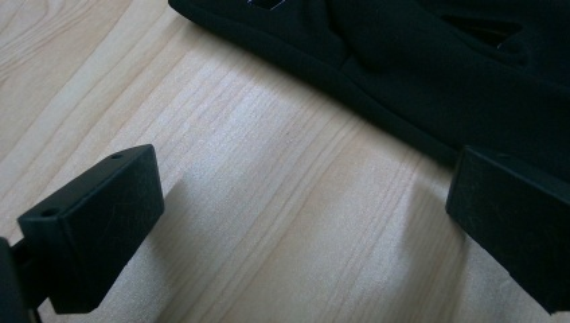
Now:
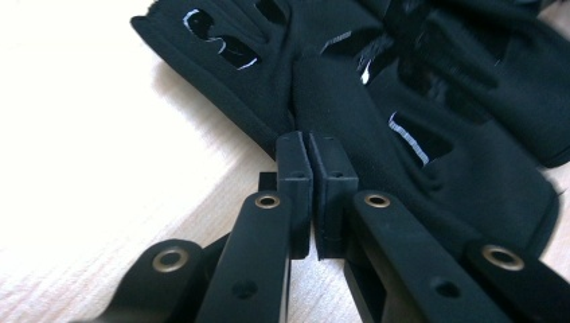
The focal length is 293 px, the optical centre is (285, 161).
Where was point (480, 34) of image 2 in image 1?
out of view
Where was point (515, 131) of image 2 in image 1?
out of view
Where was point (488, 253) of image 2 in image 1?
on the gripper
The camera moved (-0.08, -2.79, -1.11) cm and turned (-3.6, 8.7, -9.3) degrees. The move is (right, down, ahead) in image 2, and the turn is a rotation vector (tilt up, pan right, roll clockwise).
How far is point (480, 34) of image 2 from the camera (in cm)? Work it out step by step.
In image 1: out of view, so can't triangulate
Depth ≈ 17.2 cm
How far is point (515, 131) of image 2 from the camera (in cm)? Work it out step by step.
In image 1: out of view, so can't triangulate
Depth ≈ 15.1 cm
